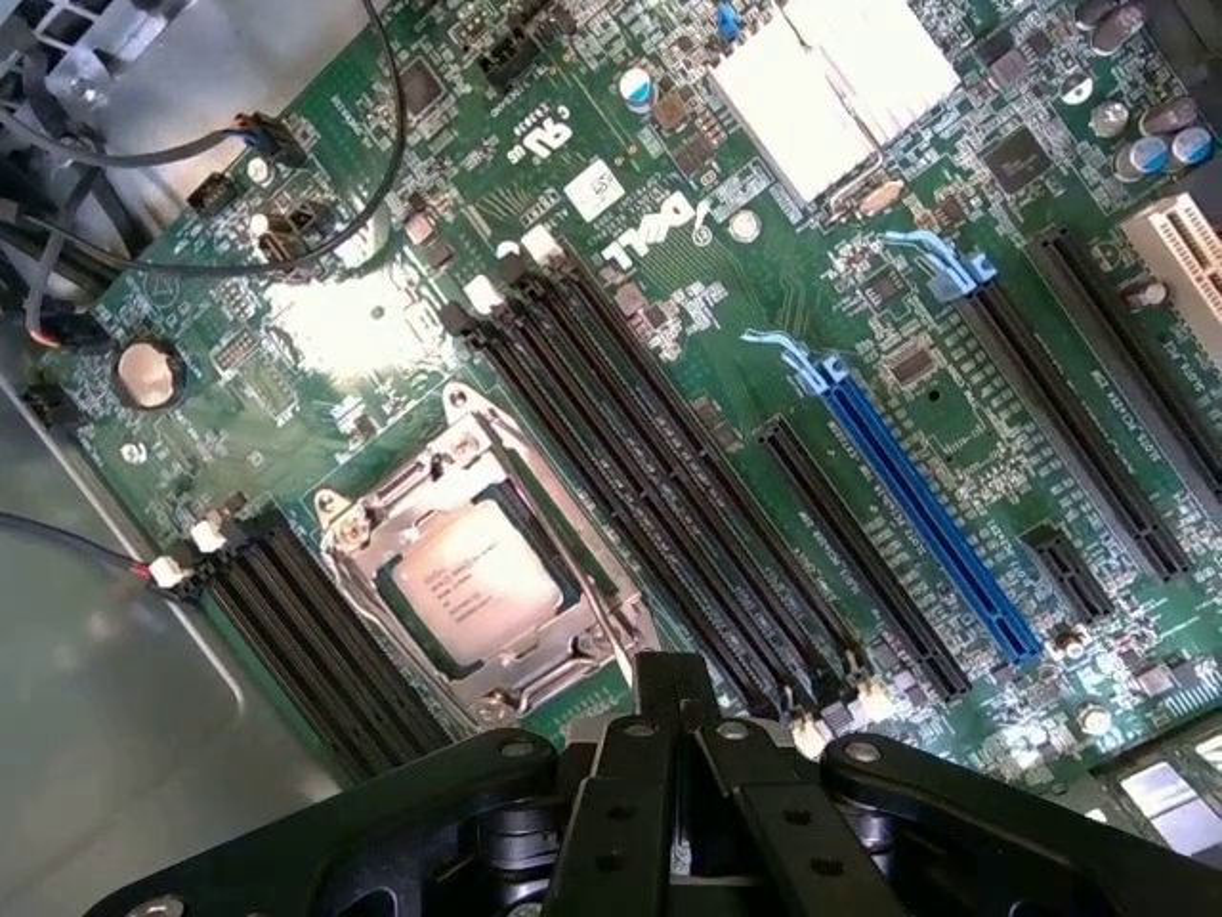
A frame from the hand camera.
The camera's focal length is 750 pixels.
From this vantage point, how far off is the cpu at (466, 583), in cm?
22.2 centimeters
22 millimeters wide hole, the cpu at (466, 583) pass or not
No
